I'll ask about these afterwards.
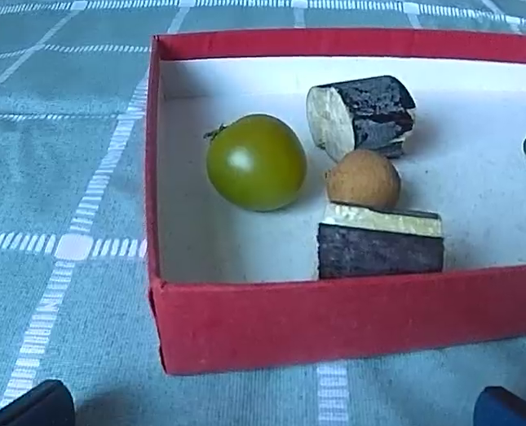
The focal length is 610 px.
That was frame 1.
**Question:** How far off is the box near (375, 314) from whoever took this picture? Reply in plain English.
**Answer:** The picture puts the box near (375, 314) at a depth of 15.1cm.

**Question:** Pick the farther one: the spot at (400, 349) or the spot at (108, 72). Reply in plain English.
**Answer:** From the camera's viewpoint, the farther of the spot at (400, 349) and the spot at (108, 72) is the spot at (108, 72).

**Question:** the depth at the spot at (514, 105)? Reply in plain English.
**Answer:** The scene depth at the spot at (514, 105) is 30.2cm.

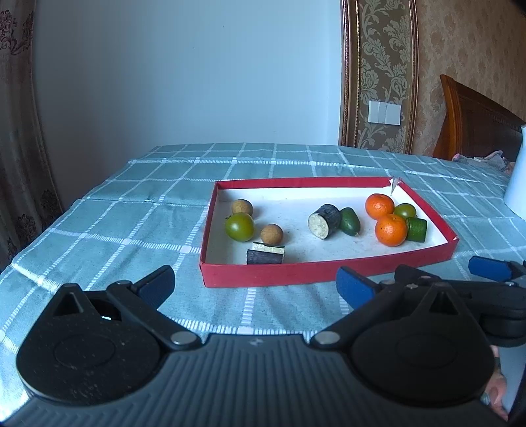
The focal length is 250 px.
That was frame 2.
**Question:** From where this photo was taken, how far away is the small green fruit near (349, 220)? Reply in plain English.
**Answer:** The scene depth at the small green fruit near (349, 220) is 28.8cm.

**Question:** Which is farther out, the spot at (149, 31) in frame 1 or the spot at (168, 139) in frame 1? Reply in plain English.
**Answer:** Depth comparison of the spot at (149, 31) in frame 1 and the spot at (168, 139) in frame 1: the farther is the spot at (149, 31) in frame 1.

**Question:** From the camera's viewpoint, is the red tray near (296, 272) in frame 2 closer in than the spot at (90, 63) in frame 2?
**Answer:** yes

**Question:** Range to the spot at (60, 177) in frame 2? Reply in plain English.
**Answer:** Looking through the camera, the spot at (60, 177) in frame 2 is about 79.9cm away.

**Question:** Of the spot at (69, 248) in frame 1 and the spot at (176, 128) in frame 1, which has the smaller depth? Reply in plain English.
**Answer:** Out of the spot at (69, 248) in frame 1 and the spot at (176, 128) in frame 1, closest to the camera is the spot at (69, 248) in frame 1.

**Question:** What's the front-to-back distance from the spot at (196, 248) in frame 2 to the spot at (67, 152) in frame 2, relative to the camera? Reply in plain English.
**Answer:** The spot at (67, 152) in frame 2 sits deeper in the scene than the spot at (196, 248) in frame 2, by 47.8cm.

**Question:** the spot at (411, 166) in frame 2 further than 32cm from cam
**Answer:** yes

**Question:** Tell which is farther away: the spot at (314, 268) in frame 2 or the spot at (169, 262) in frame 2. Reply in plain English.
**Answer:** As for the spot at (314, 268) in frame 2 and the spot at (169, 262) in frame 2, the farther away is the spot at (169, 262) in frame 2.

